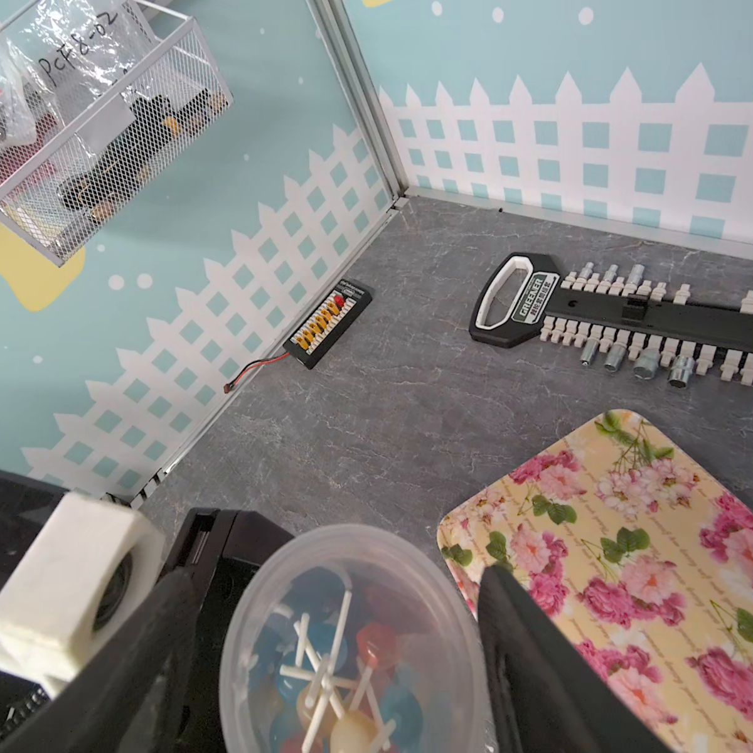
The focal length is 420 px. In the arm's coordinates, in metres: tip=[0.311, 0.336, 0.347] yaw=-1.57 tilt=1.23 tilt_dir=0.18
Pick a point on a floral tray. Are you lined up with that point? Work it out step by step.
Floral tray: at (739, 652)
Spot straight below the gripper: (529, 720)
Offset right in the picture ≈ 0.145 m
Offset up in the picture ≈ 0.032 m
Picture right, in the arm's axes = (cos(yaw), sin(yaw)) = (cos(-1.57), sin(-1.57)) = (0.001, -1.000)
Picture up, in the arm's axes = (-sin(yaw), cos(yaw)) = (1.000, 0.001)
Move = offset right * picture right + offset up * picture up = 0.145 * (0.001, -1.000) + 0.032 * (1.000, 0.001) = (0.032, -0.145) m
Goal = tip + move = (0.311, 0.336) + (0.032, -0.145) = (0.343, 0.191) m
Length of the move = sqrt(0.032^2 + (-0.145)^2) = 0.148 m
Lined up (within 0.02 m)? 0.148 >= 0.02, so no
